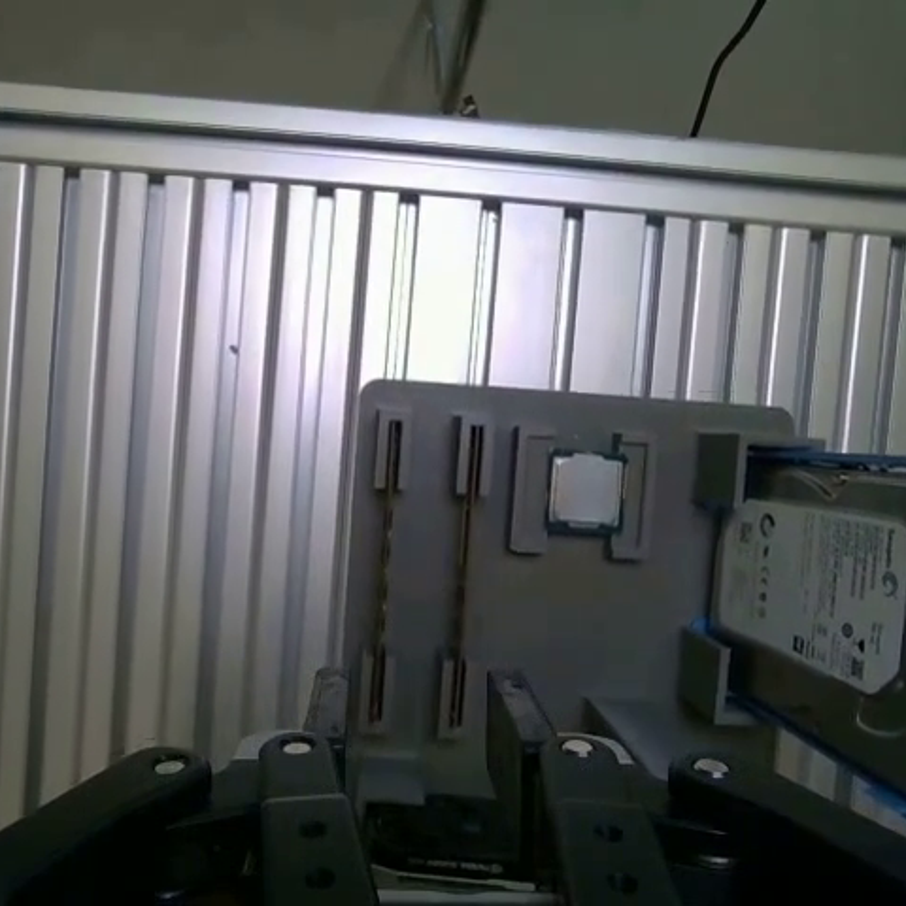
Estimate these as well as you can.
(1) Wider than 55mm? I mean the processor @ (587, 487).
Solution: no
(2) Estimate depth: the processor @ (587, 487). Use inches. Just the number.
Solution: 13.3
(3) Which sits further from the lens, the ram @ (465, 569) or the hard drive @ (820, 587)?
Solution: ram
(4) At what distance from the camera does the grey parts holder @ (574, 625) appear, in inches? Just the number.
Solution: 13.8
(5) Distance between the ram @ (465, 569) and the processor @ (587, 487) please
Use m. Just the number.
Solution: 0.067
